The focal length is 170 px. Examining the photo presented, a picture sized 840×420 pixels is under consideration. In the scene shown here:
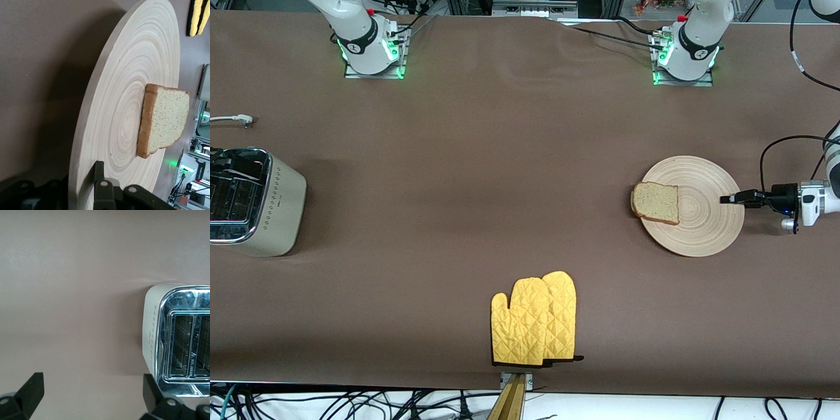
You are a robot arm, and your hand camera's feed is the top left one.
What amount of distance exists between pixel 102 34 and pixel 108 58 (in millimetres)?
73

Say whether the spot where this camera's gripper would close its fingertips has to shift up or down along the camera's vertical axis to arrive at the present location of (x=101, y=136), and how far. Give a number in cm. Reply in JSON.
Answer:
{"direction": "up", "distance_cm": 3.5}

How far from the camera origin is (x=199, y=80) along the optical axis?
1.124m

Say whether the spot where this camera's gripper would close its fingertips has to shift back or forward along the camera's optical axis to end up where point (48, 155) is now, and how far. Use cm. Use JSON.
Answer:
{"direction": "back", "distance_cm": 2.3}

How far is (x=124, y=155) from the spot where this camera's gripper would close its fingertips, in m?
0.072

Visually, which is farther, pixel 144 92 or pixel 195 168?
pixel 195 168

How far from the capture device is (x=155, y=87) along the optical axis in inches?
9.15

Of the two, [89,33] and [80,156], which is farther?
[89,33]

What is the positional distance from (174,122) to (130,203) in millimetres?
215

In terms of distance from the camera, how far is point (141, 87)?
0.224 m

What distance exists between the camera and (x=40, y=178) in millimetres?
138

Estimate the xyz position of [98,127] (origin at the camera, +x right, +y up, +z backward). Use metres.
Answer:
(-0.005, -0.019, -0.142)

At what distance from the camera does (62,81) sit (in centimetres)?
13.7

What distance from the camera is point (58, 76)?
13.3 centimetres

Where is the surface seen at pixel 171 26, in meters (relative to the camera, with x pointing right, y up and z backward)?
(0.081, 0.096, -0.209)

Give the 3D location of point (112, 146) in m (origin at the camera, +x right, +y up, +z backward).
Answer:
(0.008, -0.047, -0.191)

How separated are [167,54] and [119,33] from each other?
0.505 ft

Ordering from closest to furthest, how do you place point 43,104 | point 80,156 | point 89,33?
point 80,156
point 43,104
point 89,33

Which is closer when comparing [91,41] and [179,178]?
[91,41]

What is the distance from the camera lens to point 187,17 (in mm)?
461

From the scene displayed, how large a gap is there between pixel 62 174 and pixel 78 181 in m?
0.064

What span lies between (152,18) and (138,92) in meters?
0.087

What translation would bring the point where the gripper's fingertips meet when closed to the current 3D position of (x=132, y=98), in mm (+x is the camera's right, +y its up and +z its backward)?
(50, 72, -48)

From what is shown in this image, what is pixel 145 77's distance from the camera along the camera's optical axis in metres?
0.223

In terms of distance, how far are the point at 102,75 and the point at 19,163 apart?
85mm

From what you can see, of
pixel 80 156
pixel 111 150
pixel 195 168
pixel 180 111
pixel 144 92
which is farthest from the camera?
pixel 195 168

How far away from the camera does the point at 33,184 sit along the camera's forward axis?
0.365 ft
